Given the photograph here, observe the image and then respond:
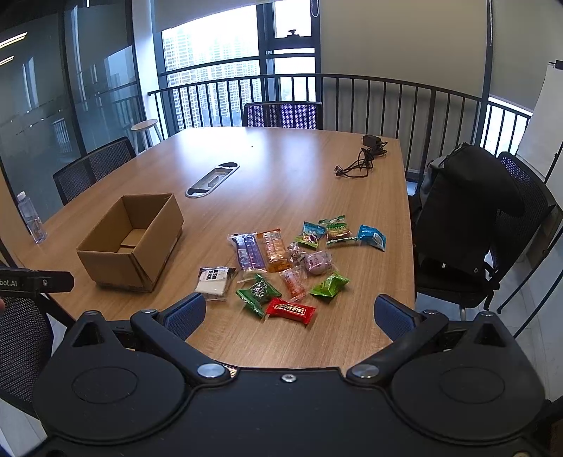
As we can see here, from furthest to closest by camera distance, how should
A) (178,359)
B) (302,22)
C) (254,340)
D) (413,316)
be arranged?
(302,22) → (254,340) → (413,316) → (178,359)

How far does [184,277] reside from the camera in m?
0.474

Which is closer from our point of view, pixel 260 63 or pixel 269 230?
pixel 269 230

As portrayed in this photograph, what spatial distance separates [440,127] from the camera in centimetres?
157.1

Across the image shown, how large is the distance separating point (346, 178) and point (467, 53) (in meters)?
1.634

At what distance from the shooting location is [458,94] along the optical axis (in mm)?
1362

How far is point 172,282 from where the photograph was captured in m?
0.462

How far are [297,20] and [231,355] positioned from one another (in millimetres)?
2308

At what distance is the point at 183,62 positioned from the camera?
213.2 centimetres

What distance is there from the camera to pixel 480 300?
28.31 inches

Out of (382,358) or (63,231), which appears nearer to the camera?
(382,358)

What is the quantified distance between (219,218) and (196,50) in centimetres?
235.1

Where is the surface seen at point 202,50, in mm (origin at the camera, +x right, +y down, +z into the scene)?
(-825, -1770, 1992)

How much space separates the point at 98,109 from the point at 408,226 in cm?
264.6

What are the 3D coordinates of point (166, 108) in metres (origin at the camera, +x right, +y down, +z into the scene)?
(-1.257, -1.303, 2.298)

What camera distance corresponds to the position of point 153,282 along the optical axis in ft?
1.454

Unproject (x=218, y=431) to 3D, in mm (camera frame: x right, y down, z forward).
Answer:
(-13, 37, 38)

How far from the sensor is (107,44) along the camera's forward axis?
1559 millimetres

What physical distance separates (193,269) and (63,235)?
1.753 ft

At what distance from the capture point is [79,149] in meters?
1.691

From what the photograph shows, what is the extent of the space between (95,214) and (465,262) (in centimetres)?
119.7

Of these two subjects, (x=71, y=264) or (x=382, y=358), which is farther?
(x=71, y=264)

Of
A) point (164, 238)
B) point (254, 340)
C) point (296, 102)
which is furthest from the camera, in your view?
point (296, 102)
